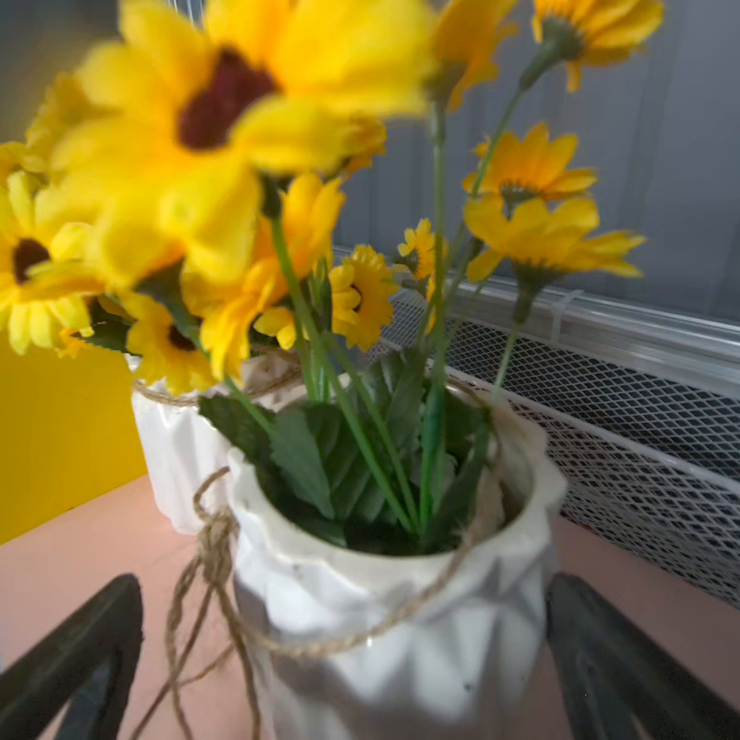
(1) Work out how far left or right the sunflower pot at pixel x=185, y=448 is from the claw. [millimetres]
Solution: Close to 68 mm left.
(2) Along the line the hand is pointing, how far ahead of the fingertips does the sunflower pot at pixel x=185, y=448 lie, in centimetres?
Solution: Approximately 7 cm.
